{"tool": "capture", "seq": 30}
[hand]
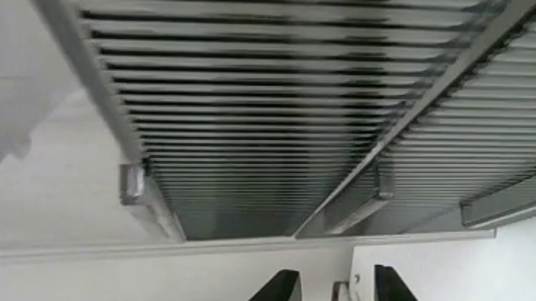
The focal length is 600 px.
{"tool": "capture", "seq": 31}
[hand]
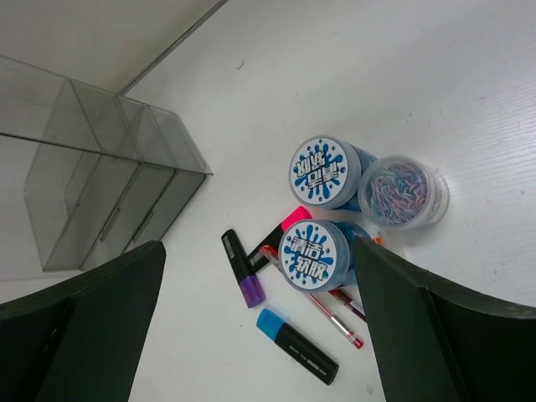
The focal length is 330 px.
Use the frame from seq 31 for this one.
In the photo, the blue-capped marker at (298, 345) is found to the right of the gripper.
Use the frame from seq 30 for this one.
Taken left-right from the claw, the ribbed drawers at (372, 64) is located 0.7 cm right.
